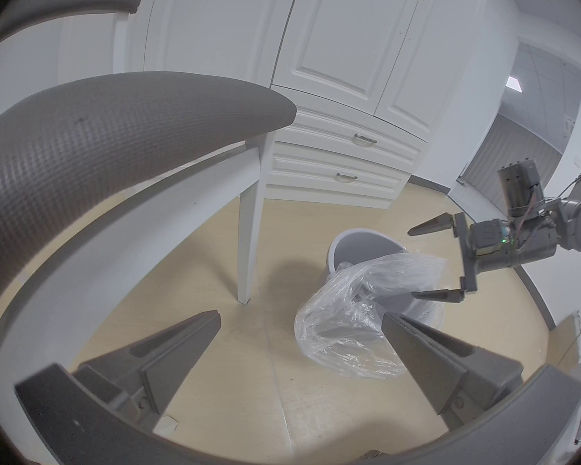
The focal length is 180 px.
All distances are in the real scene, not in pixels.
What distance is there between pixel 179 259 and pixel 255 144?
0.448 m

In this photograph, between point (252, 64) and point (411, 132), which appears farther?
point (411, 132)

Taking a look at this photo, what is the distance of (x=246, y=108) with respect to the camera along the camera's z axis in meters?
0.090

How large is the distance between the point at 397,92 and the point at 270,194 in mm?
674

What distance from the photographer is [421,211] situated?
1.157m

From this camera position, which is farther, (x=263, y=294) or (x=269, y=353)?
(x=263, y=294)

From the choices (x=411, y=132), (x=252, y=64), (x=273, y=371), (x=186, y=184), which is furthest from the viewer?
(x=411, y=132)

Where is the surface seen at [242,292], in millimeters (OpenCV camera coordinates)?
(-112, 137, 395)

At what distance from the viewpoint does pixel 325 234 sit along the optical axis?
2.307 ft

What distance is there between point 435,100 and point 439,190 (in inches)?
68.55

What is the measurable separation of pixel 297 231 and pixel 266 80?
1.722 feet

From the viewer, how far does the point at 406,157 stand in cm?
72.2

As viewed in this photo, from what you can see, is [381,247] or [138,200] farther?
[381,247]

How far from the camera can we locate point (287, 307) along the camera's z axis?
454mm

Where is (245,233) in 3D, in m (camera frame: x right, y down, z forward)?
(-0.067, 0.001, 0.265)

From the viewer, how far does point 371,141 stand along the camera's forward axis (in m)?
0.631

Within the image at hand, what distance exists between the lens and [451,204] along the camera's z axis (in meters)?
1.619

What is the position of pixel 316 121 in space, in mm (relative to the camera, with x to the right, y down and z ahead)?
(87, -387, 553)

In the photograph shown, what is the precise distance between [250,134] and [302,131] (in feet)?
1.818

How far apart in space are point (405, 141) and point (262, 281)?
0.828m

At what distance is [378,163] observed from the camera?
732 mm

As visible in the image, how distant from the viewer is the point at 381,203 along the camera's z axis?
95.0 centimetres

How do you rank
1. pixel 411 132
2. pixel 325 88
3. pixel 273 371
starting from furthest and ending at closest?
pixel 411 132, pixel 325 88, pixel 273 371
